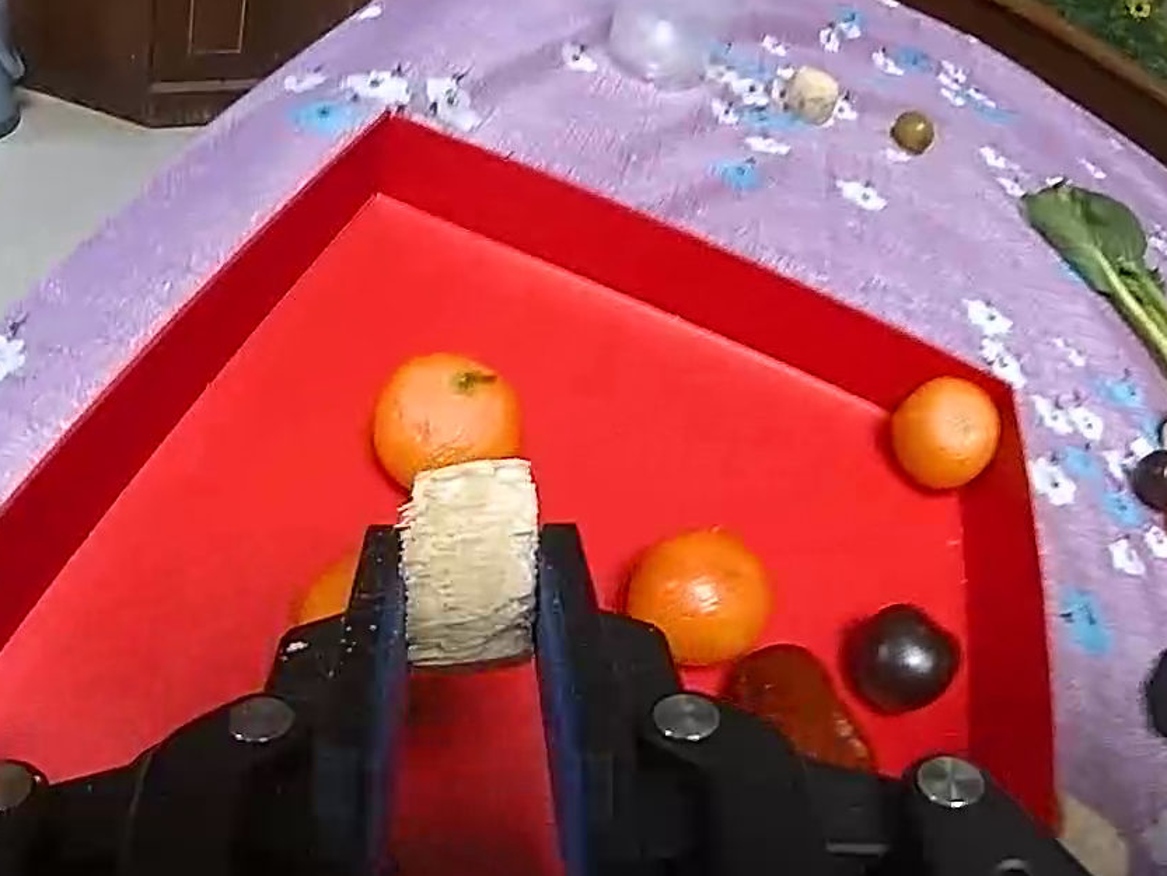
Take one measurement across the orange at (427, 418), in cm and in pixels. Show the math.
Physical size ≈ 3.4 cm
Edges: (372, 435), (513, 392)
Size in pixels = sqrt((513 - 372)^2 + (435 - 392)^2) = 147 px
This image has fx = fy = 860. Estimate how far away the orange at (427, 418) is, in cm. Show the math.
Distance = focal length * physical size / size in pixels = 860 * 3.4 / 147 = 19.9 cm
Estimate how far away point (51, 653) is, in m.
0.156
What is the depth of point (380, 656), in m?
0.090
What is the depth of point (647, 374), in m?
0.262
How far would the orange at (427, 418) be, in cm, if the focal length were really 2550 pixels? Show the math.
Distance = focal length * physical size / size in pixels = 2550 * 3.4 / 147 = 59.0 cm
